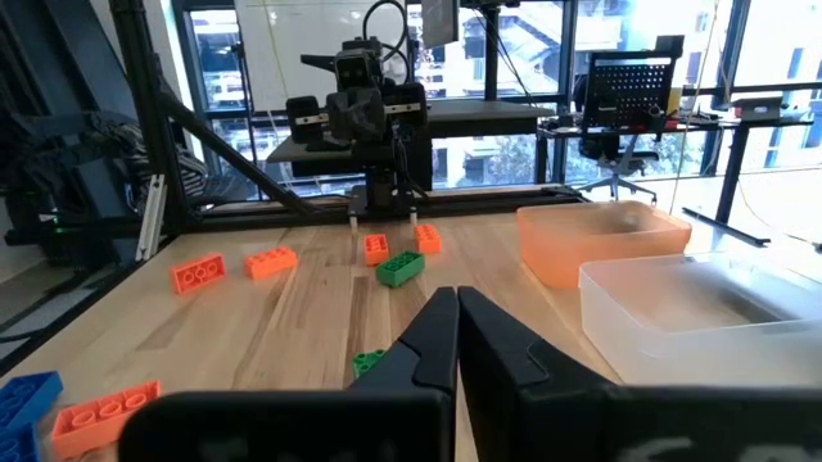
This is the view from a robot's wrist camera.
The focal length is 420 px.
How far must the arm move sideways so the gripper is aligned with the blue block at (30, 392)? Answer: 316 mm to the left
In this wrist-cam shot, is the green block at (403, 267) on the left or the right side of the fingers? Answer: left
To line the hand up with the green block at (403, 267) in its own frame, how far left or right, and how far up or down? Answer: 31 mm to the left, 169 mm down
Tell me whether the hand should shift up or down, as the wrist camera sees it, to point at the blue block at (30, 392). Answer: down
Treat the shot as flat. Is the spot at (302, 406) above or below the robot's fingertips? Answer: below
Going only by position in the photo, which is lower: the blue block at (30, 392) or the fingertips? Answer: the blue block at (30, 392)
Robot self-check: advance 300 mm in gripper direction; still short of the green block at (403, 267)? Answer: yes
